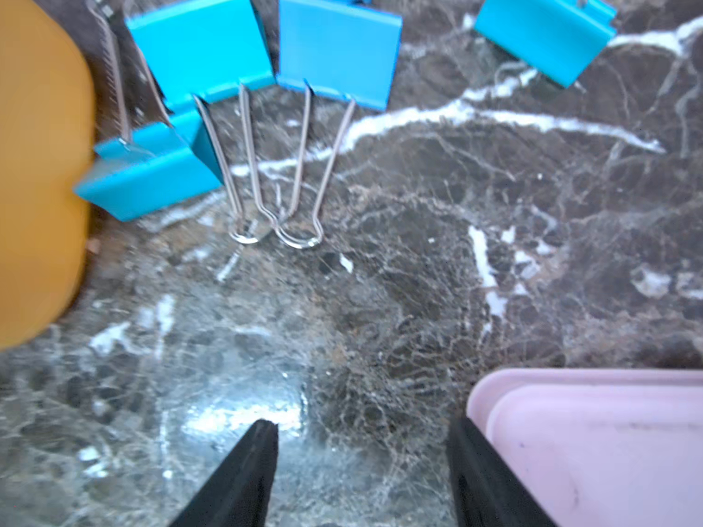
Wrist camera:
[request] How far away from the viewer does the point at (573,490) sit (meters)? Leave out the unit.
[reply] 0.11
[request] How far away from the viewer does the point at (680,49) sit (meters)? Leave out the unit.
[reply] 0.14
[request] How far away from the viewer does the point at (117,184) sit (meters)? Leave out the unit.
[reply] 0.13
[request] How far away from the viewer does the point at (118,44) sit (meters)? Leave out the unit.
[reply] 0.15
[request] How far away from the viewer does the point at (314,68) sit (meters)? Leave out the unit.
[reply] 0.14
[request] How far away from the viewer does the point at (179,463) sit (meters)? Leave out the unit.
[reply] 0.15
